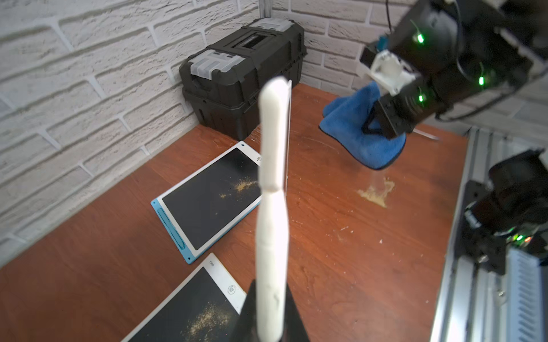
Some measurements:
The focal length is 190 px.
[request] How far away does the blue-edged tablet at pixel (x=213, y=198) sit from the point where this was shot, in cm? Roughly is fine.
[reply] 46 cm
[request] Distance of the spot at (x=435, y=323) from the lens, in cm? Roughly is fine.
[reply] 31 cm
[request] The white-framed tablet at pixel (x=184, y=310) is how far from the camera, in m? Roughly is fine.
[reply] 0.33 m
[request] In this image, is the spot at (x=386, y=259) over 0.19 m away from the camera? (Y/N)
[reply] Y
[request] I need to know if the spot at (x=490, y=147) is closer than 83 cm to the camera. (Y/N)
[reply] Y
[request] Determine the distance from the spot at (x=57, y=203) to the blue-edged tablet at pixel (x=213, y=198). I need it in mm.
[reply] 376 mm
